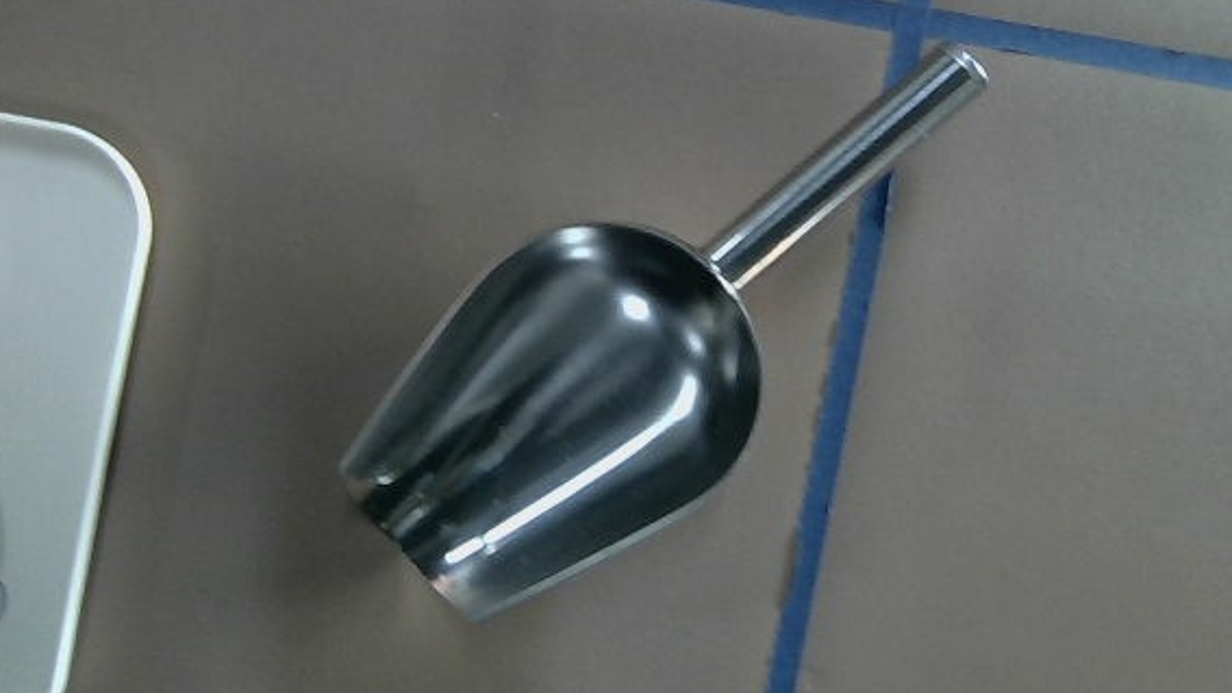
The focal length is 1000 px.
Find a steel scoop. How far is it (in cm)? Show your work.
Position in the image: (576, 402)
Edge pixels: (408, 554), (959, 49)
Size in the image = sqrt((959 - 408)^2 + (554 - 49)^2) = 747 px
True size ≈ 23.9 cm
Distance = focal length * true size / size in the image = 1000 * 23.9 / 747 = 32.0 cm
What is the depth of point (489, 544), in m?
0.33
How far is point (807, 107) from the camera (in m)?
0.34
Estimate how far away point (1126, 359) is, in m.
0.34
